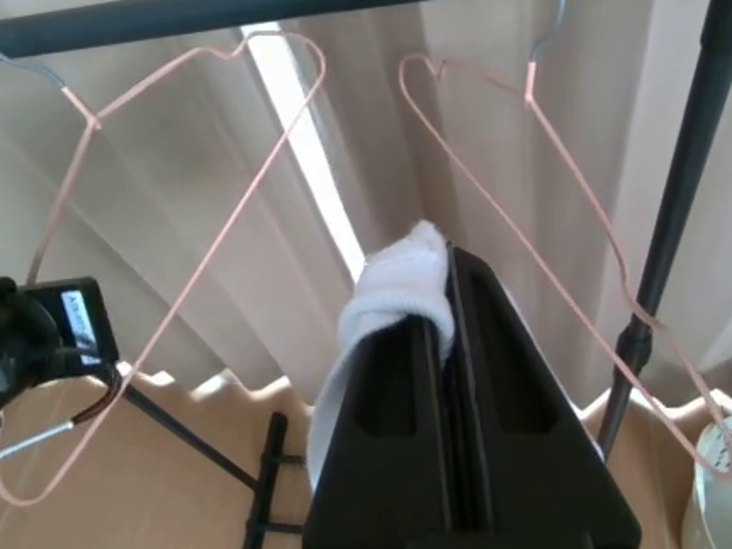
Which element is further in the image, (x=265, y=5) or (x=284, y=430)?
(x=284, y=430)

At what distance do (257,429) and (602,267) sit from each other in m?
1.063

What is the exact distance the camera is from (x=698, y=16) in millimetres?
509

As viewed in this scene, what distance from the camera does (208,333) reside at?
1.308 metres

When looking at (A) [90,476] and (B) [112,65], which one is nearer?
(B) [112,65]

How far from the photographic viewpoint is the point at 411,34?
1.931 feet

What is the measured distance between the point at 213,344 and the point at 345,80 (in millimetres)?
864

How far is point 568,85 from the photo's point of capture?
24.47 inches

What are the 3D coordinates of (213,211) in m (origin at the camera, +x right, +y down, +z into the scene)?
(-0.245, -0.101, 0.907)

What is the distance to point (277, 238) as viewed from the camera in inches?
37.53

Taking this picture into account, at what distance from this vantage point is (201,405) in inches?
64.80

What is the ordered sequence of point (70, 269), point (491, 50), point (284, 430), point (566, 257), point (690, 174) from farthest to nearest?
point (284, 430) → point (70, 269) → point (566, 257) → point (491, 50) → point (690, 174)

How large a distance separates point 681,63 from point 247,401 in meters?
1.378

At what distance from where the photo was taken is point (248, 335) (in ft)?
4.304

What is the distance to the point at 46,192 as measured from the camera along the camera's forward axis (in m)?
0.936

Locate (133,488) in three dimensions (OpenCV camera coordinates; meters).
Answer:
(-0.638, 0.586, 1.538)

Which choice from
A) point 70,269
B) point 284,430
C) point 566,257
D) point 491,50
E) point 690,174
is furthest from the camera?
point 284,430

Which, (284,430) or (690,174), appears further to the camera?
(284,430)

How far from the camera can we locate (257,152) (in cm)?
77.5

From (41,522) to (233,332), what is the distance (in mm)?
834

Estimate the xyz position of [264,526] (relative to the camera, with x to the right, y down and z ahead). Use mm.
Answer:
(-252, 617, 1367)

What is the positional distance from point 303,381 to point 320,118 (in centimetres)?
84.6

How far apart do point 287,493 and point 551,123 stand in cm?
113.3
